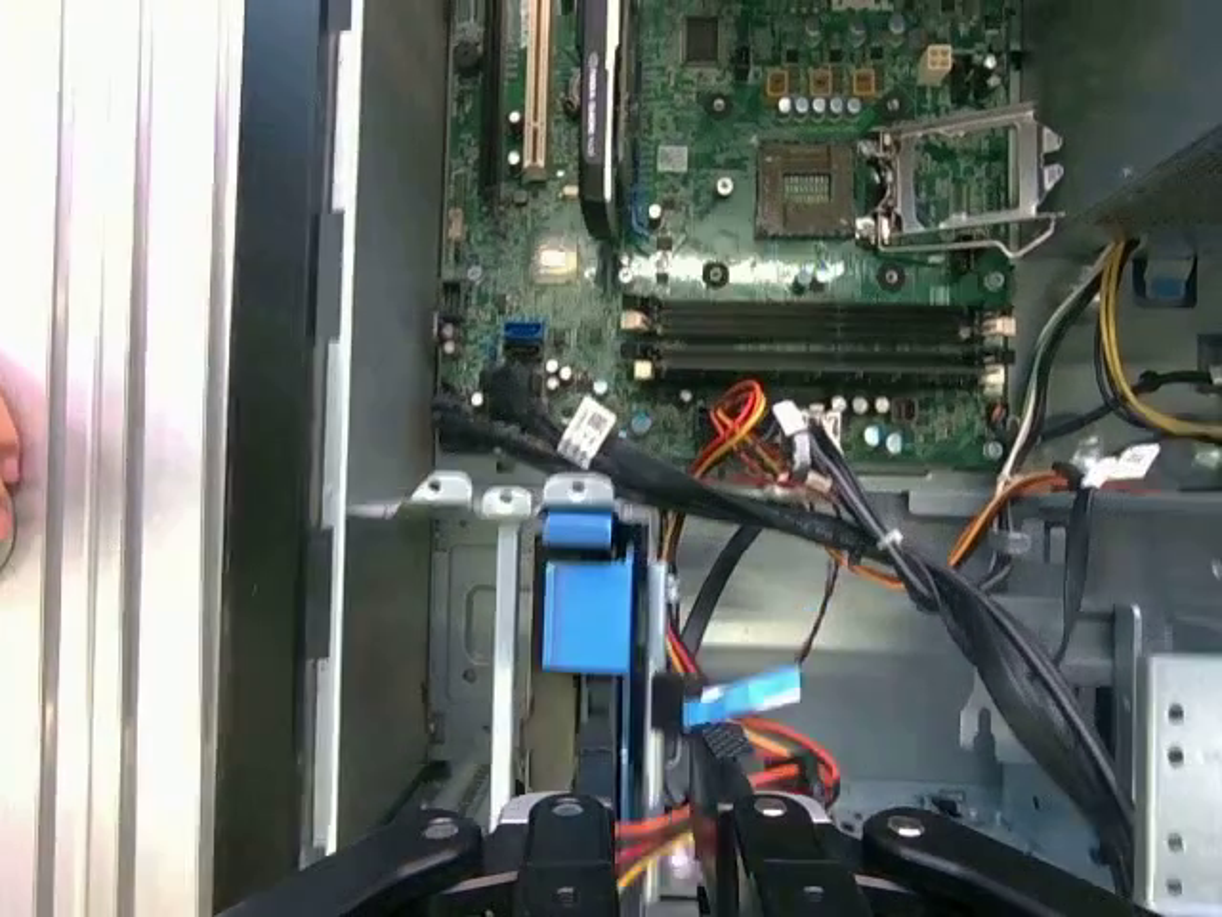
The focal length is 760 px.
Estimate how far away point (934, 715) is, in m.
0.338
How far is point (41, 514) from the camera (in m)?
0.368
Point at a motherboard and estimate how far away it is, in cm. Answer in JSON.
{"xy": [673, 172], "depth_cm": 33.4}
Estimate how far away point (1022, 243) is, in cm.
30.4
